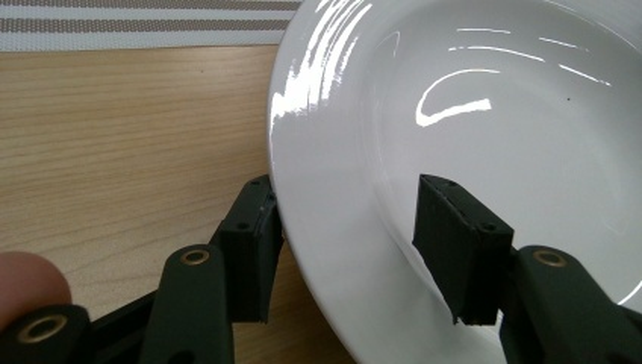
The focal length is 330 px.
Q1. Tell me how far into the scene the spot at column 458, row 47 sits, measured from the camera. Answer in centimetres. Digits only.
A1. 16.8

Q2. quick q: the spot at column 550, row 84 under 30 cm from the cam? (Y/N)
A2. Y.

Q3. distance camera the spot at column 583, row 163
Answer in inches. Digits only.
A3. 6.7

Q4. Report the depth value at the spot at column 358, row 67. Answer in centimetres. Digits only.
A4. 11.7

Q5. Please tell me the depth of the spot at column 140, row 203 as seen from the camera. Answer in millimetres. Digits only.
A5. 133

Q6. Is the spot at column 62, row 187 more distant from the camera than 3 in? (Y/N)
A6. Y.

